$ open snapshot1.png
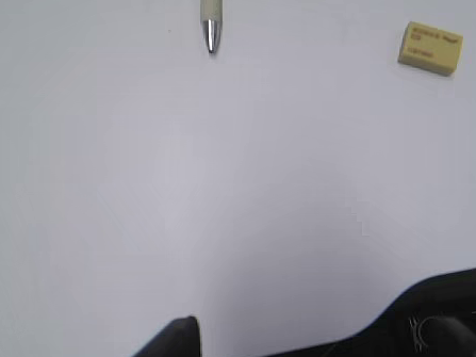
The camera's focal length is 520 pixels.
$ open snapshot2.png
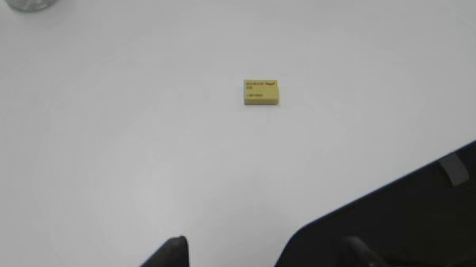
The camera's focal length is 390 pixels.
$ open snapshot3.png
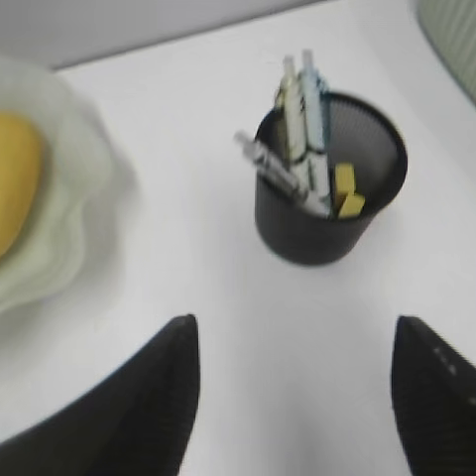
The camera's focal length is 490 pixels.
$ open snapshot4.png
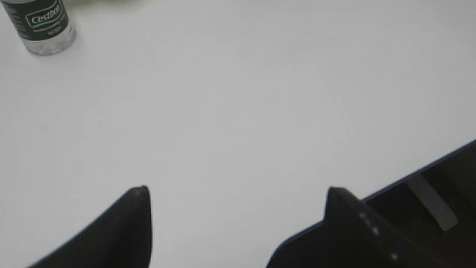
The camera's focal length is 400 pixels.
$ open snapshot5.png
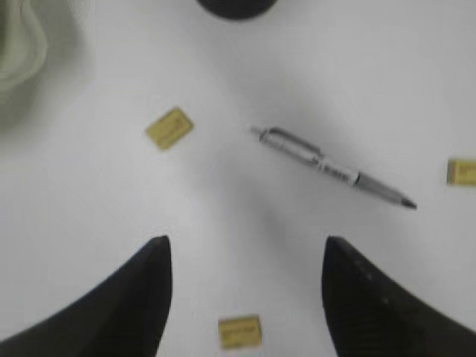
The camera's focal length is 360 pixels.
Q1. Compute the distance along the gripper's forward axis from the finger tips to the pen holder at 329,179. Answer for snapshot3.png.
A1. about 215 millimetres

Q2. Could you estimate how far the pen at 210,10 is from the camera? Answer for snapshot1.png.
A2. about 290 millimetres

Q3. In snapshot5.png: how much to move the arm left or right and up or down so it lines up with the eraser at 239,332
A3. left: 2 millimetres, down: 167 millimetres

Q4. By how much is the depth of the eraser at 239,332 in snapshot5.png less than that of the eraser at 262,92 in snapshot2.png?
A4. 49 millimetres

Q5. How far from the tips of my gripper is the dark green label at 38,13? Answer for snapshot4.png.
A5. about 384 millimetres

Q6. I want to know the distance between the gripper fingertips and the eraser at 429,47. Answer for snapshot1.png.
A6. about 229 millimetres

